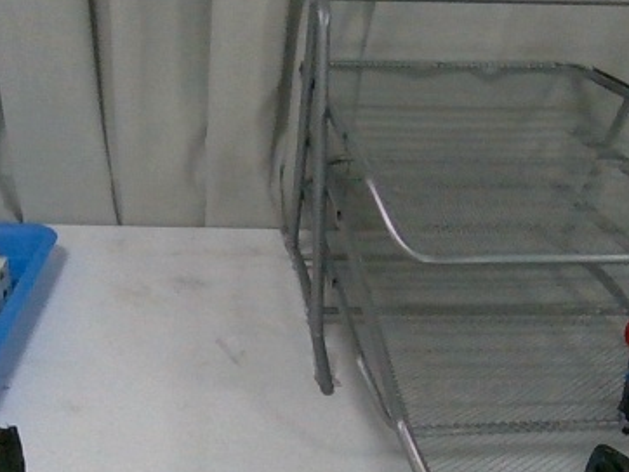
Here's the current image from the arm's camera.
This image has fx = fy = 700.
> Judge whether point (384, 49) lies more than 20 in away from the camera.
Yes
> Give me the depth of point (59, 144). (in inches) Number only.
26.0
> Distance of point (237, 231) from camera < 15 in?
No
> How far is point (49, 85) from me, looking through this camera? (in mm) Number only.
629
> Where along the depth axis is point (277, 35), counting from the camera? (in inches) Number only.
25.1
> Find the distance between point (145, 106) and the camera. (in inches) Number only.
25.9
